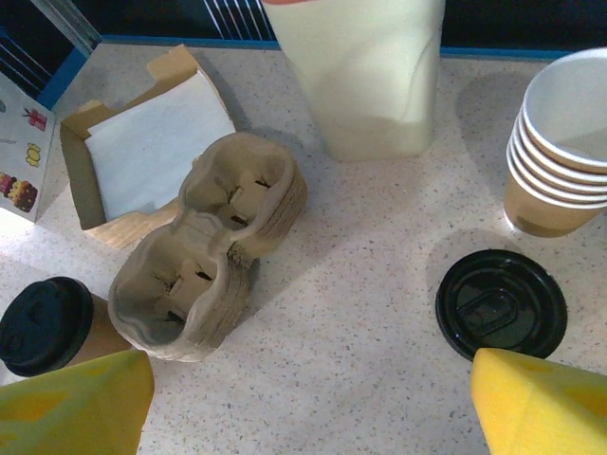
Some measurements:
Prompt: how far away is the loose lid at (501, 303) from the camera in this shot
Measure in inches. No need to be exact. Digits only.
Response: 12

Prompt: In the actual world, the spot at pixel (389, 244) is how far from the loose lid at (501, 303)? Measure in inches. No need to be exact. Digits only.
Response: 4

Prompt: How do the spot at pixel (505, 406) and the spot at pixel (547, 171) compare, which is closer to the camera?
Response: spot at pixel (505, 406)

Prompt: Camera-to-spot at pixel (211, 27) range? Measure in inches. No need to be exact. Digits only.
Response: 23

